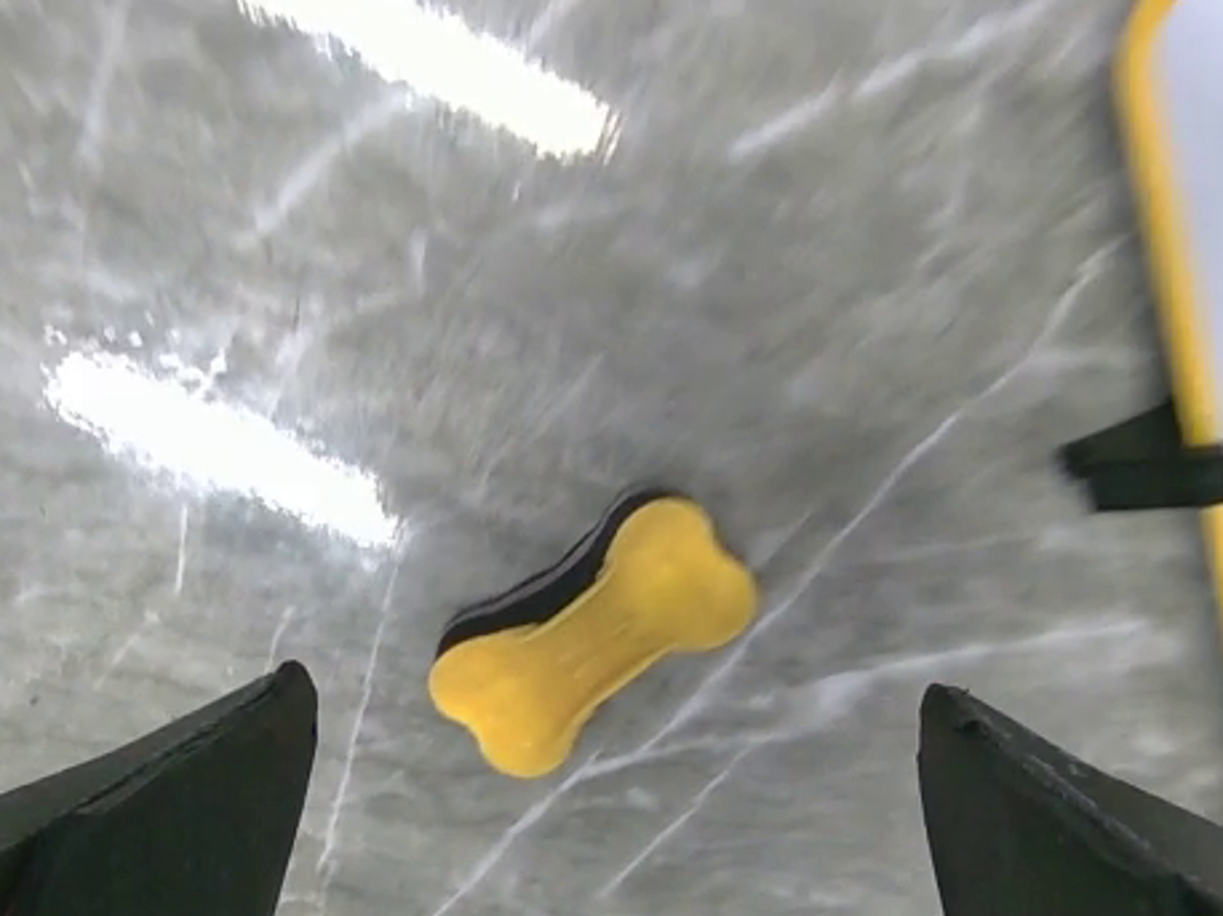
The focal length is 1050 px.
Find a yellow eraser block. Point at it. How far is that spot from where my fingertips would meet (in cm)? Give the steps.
Where the fingertips would meet: at (614, 702), depth ~ 14.9 cm
Yellow eraser block: at (527, 684), depth ~ 23.5 cm
Ahead = object depth - fingertip depth = 23.5 - 14.9 = 8.6 cm
Right of the fingertips ~ -2.3 cm
Down from the fingertips ~ 0.6 cm
Straight-line distance = sqrt(ahead**2 + right**2 + down**2) = sqrt(8.6**2 + (-2.3)**2 + 0.6**2) = 8.9 cm
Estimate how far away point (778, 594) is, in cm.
25.4
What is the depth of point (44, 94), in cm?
20.4
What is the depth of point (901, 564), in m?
0.255
